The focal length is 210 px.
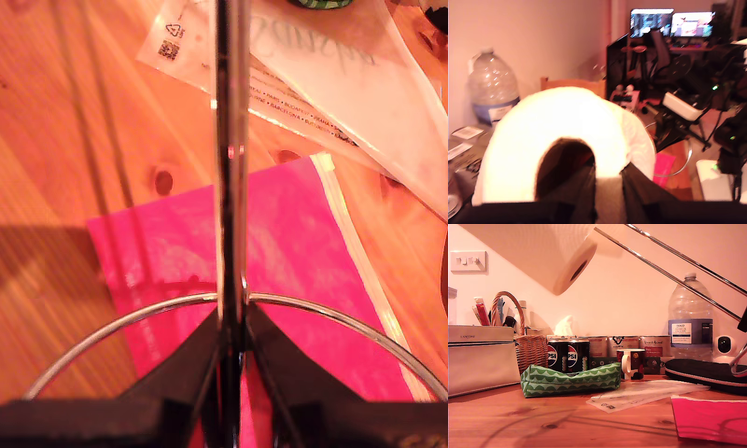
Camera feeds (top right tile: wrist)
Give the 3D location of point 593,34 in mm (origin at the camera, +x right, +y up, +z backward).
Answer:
(-60, 722, -1904)

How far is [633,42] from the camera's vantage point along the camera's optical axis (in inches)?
134.34

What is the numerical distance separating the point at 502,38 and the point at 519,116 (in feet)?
2.902

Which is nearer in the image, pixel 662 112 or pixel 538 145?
pixel 538 145

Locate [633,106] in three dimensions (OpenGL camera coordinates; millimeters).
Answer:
(355, 90, -2267)

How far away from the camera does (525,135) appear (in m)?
0.097

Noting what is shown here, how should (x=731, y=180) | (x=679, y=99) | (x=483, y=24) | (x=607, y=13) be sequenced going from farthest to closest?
(x=607, y=13), (x=483, y=24), (x=731, y=180), (x=679, y=99)

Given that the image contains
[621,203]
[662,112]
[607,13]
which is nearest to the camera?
[621,203]

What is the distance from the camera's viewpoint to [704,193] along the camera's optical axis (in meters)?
0.549

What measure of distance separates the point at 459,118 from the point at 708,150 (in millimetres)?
846

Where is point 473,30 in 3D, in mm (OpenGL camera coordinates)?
(-430, 285, -714)

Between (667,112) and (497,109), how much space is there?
21.62 inches

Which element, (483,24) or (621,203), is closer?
(621,203)

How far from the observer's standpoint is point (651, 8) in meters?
3.277

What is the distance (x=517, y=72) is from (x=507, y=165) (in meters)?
0.955

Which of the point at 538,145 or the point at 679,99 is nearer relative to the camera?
the point at 538,145

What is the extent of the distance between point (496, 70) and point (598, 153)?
718 mm

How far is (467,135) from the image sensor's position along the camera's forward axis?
0.631 metres

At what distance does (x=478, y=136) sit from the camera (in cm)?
62.1

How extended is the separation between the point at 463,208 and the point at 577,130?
473 mm

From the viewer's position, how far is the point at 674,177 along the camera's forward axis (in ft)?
2.011

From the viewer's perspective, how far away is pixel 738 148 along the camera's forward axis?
0.531 meters

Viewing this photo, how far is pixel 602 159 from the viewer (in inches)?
3.87
